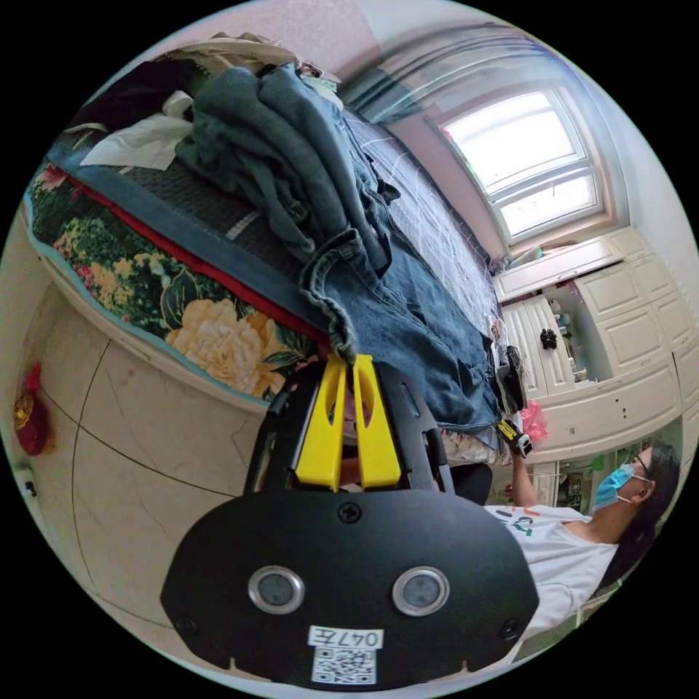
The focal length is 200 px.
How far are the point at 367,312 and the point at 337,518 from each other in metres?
0.32

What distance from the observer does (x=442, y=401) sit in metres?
0.49

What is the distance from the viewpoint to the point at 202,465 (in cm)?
56.1

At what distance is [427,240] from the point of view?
80.8 cm

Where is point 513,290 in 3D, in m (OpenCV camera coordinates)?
(1.978, -0.790, 1.972)

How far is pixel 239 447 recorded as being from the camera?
2.231 ft

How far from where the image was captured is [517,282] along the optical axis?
6.455 ft

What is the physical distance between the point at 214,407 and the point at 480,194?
2.98m

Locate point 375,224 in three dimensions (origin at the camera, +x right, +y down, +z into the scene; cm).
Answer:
(3.5, -19.7, 27.3)

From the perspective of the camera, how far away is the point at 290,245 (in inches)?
9.66

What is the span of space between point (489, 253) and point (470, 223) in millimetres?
567

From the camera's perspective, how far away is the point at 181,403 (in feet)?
1.86

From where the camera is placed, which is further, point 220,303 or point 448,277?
point 448,277

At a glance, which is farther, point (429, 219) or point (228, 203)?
point (429, 219)

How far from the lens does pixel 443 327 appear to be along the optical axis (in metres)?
0.64

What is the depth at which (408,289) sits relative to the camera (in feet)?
1.65

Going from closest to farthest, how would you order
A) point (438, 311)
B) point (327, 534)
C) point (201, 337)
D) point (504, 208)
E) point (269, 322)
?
point (327, 534), point (201, 337), point (269, 322), point (438, 311), point (504, 208)

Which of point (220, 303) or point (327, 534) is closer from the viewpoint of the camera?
point (327, 534)

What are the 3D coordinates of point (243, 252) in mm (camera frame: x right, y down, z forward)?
(-136, -128, 216)

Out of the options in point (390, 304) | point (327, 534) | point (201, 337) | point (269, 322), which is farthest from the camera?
point (390, 304)

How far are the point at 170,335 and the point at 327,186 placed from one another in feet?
0.82

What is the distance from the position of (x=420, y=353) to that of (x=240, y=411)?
0.69 meters

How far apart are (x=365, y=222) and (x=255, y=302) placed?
0.19 m
